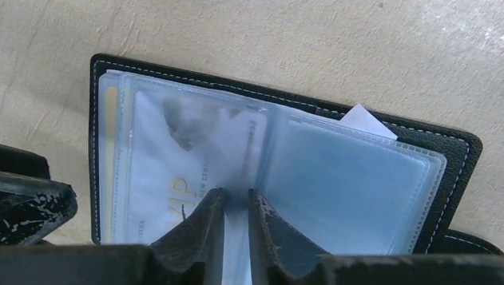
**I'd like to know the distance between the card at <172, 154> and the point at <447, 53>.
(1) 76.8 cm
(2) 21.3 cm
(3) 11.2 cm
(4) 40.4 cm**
3

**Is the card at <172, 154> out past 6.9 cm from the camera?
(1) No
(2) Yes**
2

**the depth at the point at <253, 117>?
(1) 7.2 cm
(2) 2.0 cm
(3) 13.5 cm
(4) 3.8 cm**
3

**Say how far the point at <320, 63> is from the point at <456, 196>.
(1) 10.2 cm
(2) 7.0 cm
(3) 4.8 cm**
2

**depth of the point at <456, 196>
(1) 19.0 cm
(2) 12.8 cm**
2

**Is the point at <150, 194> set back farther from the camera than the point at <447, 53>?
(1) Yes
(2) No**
1

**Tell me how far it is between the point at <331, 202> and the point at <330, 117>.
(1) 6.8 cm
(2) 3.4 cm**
2

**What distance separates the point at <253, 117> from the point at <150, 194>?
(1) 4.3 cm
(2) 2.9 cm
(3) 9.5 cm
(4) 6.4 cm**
4

